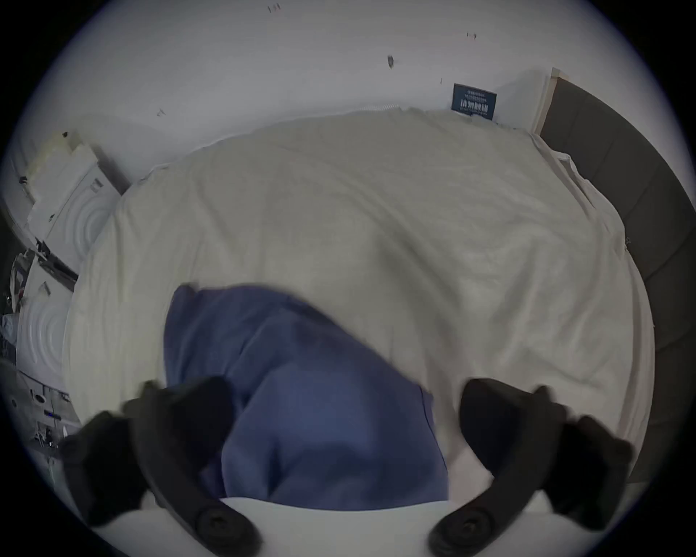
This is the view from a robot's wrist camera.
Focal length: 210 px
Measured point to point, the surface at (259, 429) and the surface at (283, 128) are 0.689 m apart.
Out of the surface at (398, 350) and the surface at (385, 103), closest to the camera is the surface at (398, 350).
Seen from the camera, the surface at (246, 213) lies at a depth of 0.309 m.
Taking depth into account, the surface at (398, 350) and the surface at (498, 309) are 0.128 m apart.
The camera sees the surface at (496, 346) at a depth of 0.177 m.
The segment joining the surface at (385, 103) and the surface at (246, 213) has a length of 0.625 m.
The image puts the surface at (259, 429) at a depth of 0.142 m.
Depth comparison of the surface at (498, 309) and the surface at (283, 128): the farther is the surface at (283, 128).
